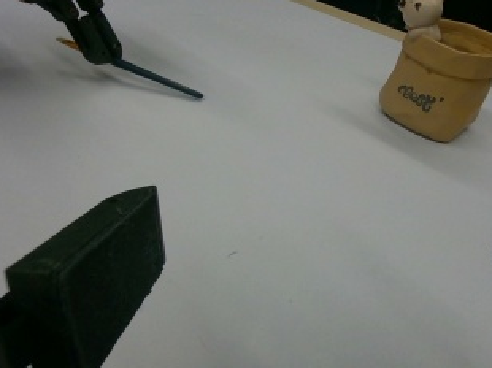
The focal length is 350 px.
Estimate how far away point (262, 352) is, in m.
0.154
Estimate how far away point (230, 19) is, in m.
0.467
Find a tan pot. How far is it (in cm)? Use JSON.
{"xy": [434, 92], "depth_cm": 26.4}
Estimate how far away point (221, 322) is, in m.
0.163
